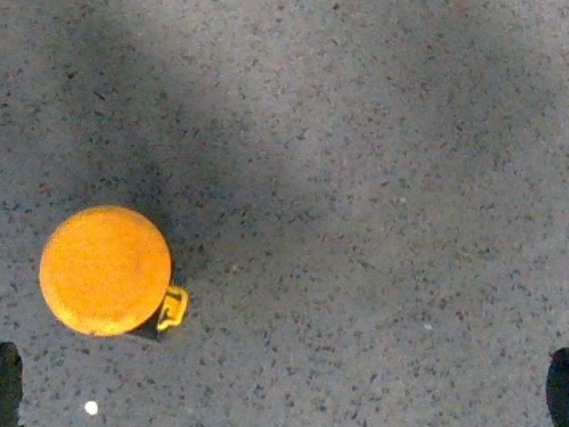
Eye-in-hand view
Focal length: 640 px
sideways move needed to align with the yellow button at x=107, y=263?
left: 4.4 cm
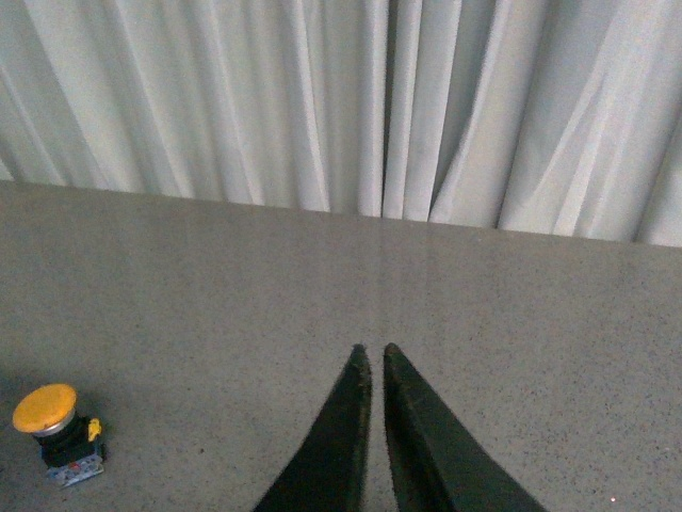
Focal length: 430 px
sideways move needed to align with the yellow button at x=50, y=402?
left: 21.0 cm
